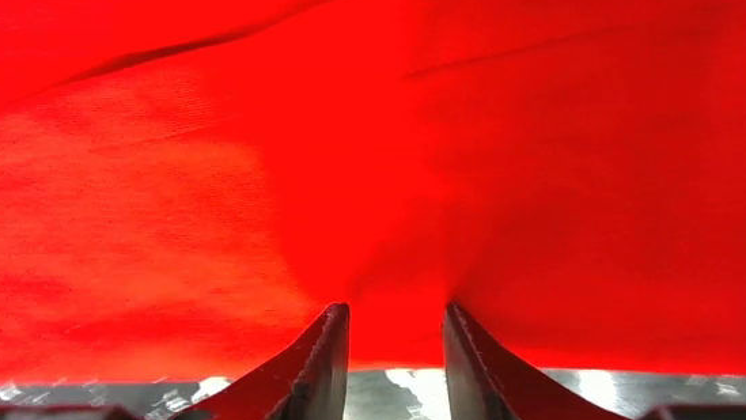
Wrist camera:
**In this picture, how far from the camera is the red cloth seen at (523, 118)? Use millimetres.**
About 113 mm.

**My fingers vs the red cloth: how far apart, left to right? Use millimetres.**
Should be 28 mm right.

